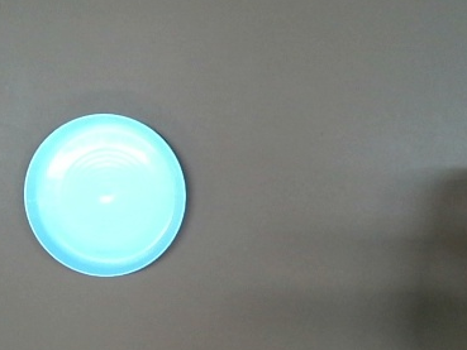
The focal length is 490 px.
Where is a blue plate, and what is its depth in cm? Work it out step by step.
Location: (105, 183)
Edge pixels: (105, 114), (105, 276)
Span in the image = 276 - 114 = 162 px
Physical span ≈ 18.5 cm
Depth = focal length * physical span / span in the image = 490 * 18.5 / 162 = 56.0 cm
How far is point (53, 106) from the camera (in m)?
0.568
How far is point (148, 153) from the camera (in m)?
0.561
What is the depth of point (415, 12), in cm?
54.7
